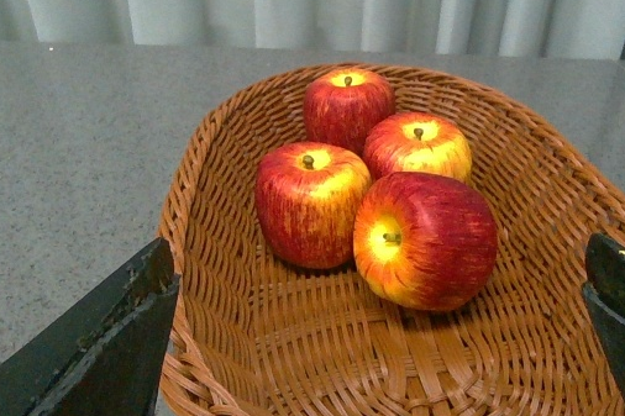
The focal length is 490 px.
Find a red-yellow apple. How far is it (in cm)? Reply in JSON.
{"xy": [426, 227], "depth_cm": 22.2}
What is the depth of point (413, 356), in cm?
24.1
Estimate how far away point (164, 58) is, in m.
0.61
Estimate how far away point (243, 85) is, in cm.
54.2
